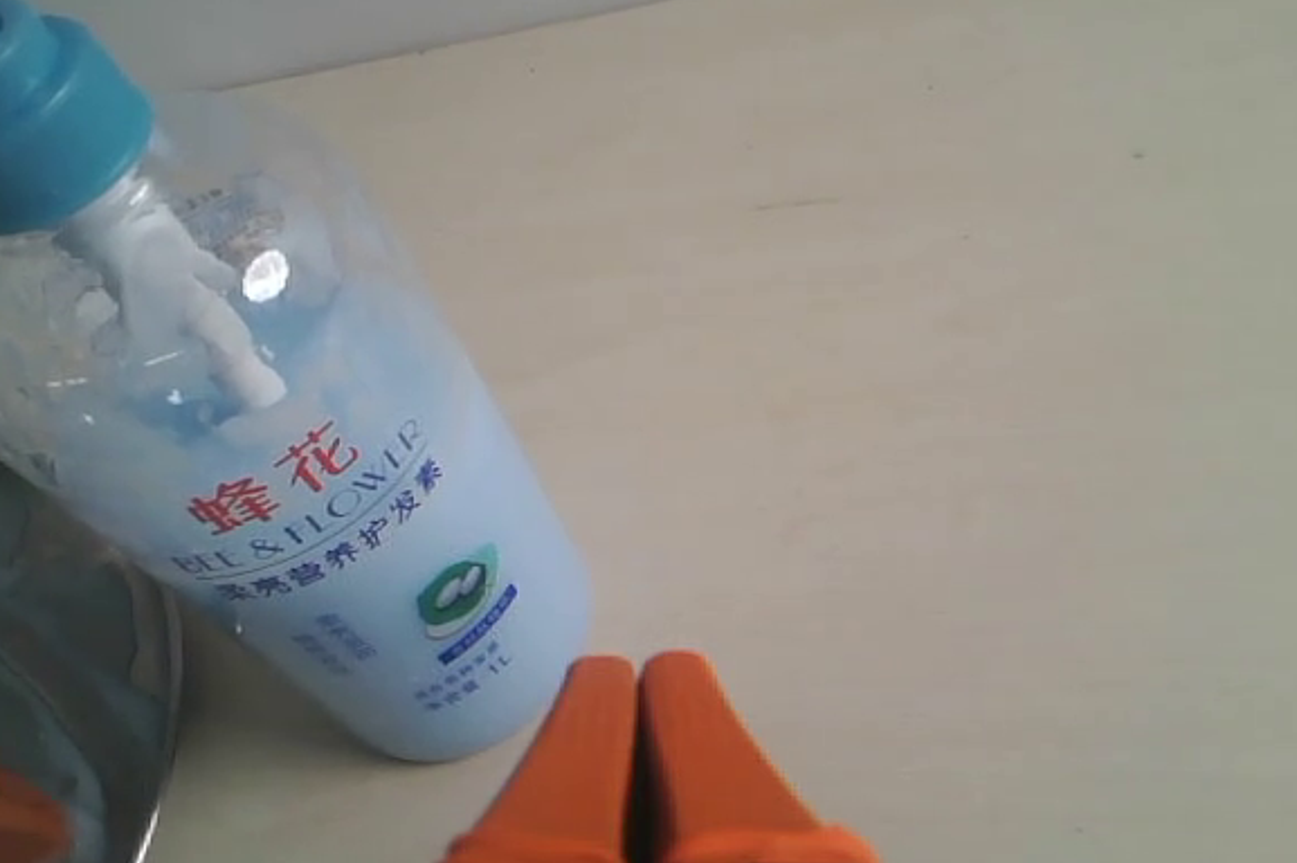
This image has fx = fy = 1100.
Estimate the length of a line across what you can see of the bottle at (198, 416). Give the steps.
Actual size ~ 8.2 cm
Opposite edges: (105, 537), (366, 201)
Size in pixels = sqrt((366 - 105)**2 + (537 - 201)**2) = 425 px
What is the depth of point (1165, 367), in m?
0.339
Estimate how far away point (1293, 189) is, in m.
0.365
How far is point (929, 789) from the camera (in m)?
0.286
